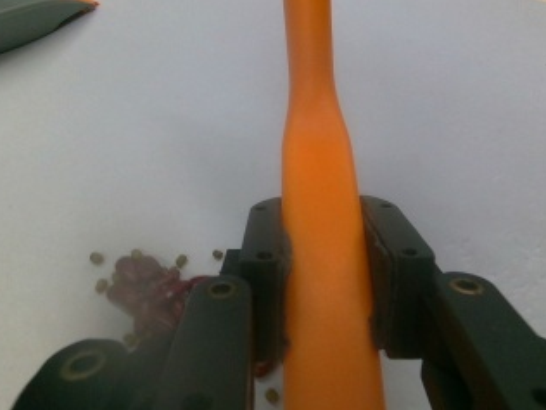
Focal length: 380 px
**What's the camera's distance to the surface at [26, 101]?**
About 22.2 centimeters.

**What's the camera's distance to the surface at [317, 298]?**
About 7.9 centimeters.

**What's the camera's distance to the surface at [292, 274]?**
About 8.3 centimeters.

**What's the camera's distance to the surface at [63, 308]?**
About 15.5 centimeters.

**What's the camera's distance to the surface at [539, 298]?**
About 15.5 centimeters.

